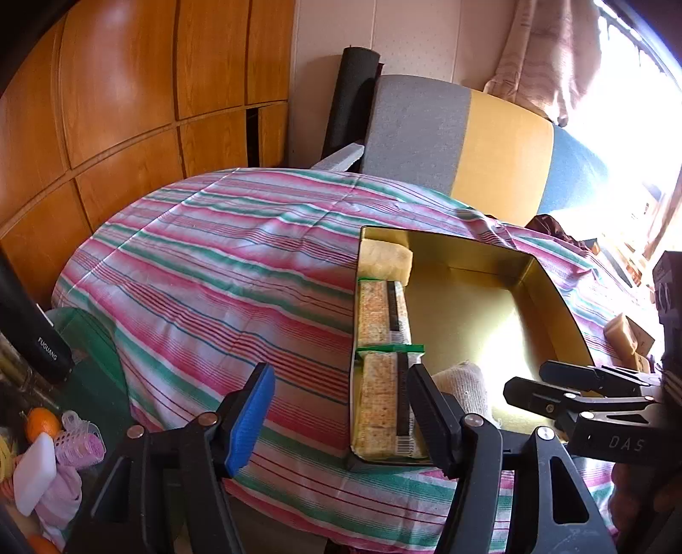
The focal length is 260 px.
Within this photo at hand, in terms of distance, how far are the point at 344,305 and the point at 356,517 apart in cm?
21.7

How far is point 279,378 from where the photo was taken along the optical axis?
224 mm

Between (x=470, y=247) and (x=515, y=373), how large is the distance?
184 mm

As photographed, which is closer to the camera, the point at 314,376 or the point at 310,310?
the point at 314,376

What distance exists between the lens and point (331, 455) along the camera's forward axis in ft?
0.59

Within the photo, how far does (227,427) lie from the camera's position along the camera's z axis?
0.07 metres

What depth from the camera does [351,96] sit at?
86.9 cm

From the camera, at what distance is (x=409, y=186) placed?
20.05 inches

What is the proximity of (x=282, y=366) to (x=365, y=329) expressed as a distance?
8.5cm

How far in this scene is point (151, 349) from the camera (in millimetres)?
224

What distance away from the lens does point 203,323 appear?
0.850ft

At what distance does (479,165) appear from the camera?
0.80 m

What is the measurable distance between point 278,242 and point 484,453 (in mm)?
368

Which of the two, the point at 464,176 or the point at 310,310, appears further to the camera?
the point at 464,176

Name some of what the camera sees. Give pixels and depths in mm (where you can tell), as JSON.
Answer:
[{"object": "padded panel", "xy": [460, 137], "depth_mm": 775}, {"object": "curtain", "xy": [550, 56]}, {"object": "dark roll", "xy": [350, 98], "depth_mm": 874}]

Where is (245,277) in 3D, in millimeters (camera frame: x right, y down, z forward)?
(-120, -28, 319)

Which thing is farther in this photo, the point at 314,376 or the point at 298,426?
the point at 314,376

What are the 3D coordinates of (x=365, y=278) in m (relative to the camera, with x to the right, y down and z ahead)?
(0.029, -0.023, 0.299)
